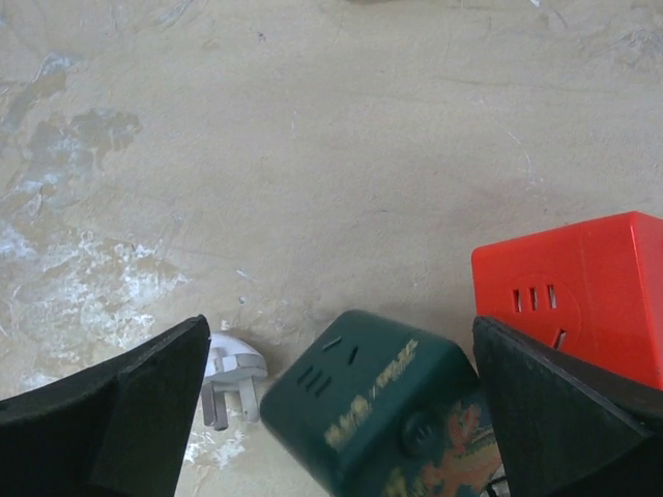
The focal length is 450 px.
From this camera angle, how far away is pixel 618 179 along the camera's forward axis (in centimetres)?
21.0

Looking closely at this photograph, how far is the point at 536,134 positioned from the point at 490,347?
13.5 centimetres

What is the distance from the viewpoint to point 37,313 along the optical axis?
0.221m

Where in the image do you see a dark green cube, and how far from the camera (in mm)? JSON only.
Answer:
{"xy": [386, 408], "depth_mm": 128}

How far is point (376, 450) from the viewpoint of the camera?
0.123 m

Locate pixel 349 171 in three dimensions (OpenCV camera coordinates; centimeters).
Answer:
(0.9, -3.8, 22.2)

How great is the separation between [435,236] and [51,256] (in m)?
0.189

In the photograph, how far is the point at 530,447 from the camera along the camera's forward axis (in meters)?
0.100

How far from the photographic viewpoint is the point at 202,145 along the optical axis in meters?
0.232

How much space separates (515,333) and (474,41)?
16.9 cm

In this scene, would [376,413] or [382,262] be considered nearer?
[376,413]

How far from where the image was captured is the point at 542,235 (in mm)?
148

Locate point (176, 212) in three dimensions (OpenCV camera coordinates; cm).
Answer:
(-7.6, -1.8, 22.6)

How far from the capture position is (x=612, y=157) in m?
0.212

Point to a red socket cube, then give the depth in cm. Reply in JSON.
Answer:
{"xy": [614, 300], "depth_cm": 12.7}

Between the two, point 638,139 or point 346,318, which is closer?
point 346,318

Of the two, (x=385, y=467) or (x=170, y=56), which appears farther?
(x=170, y=56)

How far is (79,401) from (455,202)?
0.578 ft

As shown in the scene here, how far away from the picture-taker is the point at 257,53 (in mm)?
241
